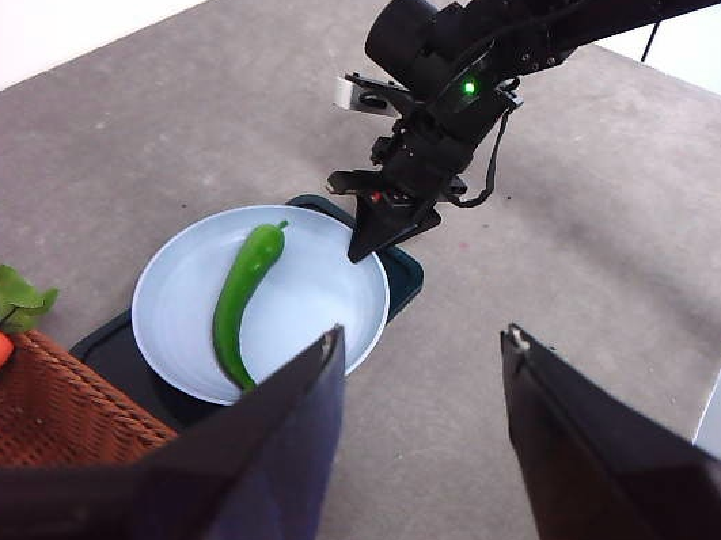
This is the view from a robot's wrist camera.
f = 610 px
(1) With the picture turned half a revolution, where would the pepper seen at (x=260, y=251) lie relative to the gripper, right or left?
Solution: Right
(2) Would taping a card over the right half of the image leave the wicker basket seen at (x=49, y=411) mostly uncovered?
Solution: Yes
